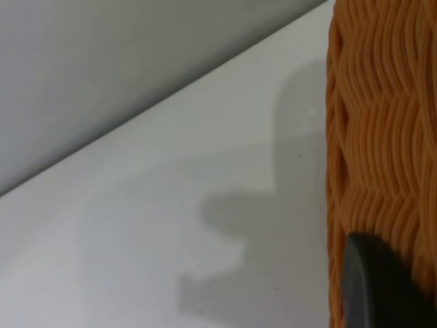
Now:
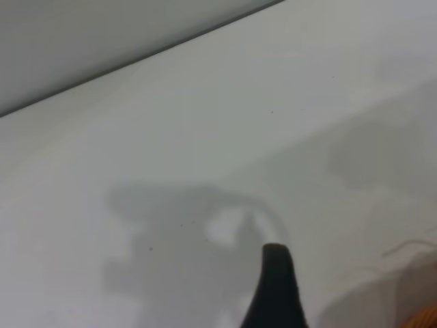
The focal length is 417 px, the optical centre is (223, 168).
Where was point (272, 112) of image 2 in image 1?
[302, 162]
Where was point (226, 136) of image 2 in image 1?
[247, 199]
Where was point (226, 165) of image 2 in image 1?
[251, 236]
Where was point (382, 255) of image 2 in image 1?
out of view
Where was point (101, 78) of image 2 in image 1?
[100, 148]
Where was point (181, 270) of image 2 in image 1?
out of view
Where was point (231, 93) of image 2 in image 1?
[249, 146]
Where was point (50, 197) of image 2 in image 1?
[51, 295]
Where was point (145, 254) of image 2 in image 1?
out of view
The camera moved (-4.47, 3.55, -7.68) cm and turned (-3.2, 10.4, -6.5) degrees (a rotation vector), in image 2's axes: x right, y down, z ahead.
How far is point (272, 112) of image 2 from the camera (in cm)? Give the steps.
Same point in image 1: (302, 162)
Lens distortion: small
Corrected for the turn = (302, 162) rotated by (3.2, -10.4, 6.5) degrees = (227, 144)
Parallax in x = 227 − 272 = -45 px
Pixels from centre = 227 − 223 = 4 px
Depth = (focal length × move right − pixels from centre × move ahead) / parallax = (417 × (-4.47) − 4 × (-7.68)) / (-45) = (-1863.99 − (-30.72)) / (-45) = -1833.27 / (-45) = 40.7 cm
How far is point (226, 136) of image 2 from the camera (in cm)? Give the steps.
Same point in image 1: (247, 199)
Lens distortion: small
Corrected for the turn = (247, 199) rotated by (3.2, -10.4, 6.5) degrees = (169, 174)
Parallax in x = 169 − 226 = -57 px
Pixels from centre = 169 − 223 = -54 px
Depth = (focal length × move right − pixels from centre × move ahead) / parallax = (417 × (-4.47) − (-54) × (-7.68)) / (-57) = (-1863.99 − 414.72) / (-57) = -2278.71 / (-57) = 40.0 cm
